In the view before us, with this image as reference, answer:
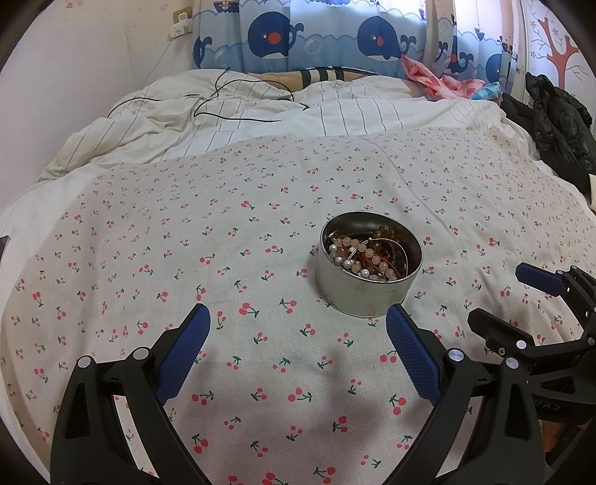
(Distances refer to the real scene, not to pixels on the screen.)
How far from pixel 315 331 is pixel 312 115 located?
530 millimetres

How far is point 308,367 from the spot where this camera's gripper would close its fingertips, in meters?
0.072

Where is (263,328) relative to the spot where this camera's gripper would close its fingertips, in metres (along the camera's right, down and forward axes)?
(-0.028, 0.038, 0.056)

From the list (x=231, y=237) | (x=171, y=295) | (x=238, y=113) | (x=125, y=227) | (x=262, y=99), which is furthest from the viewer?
(x=262, y=99)

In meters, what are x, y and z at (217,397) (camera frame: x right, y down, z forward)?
(-0.063, 0.124, 0.147)

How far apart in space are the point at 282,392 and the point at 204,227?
0.209 meters

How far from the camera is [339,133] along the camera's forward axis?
509 millimetres

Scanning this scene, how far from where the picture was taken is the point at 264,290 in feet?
0.703

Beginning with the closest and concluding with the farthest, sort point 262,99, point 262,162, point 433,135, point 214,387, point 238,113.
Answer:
point 214,387 < point 262,162 < point 433,135 < point 238,113 < point 262,99

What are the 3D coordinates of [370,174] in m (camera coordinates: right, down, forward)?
(0.123, -0.115, 0.359)

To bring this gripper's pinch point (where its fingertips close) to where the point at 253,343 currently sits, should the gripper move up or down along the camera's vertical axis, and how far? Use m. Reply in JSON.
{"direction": "down", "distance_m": 0.049}

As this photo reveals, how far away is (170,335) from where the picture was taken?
81 mm

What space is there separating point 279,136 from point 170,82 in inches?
20.79

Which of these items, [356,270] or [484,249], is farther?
[484,249]

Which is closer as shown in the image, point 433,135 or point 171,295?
point 171,295

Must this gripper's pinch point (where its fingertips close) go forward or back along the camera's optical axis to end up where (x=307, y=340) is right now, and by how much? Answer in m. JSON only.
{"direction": "forward", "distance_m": 0.047}

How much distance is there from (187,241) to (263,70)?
889mm

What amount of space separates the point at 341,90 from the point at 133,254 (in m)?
0.795

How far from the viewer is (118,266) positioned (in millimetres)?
239

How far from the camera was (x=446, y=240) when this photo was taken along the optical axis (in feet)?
0.773

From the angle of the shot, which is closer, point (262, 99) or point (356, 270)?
point (356, 270)

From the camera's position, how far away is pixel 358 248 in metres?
0.207

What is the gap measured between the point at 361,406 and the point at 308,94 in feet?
2.861

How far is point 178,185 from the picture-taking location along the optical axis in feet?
1.295

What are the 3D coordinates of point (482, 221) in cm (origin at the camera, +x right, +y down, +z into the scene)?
(26.2, -3.1, 24.5)

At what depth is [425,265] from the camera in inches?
8.94

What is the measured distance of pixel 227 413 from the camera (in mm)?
137
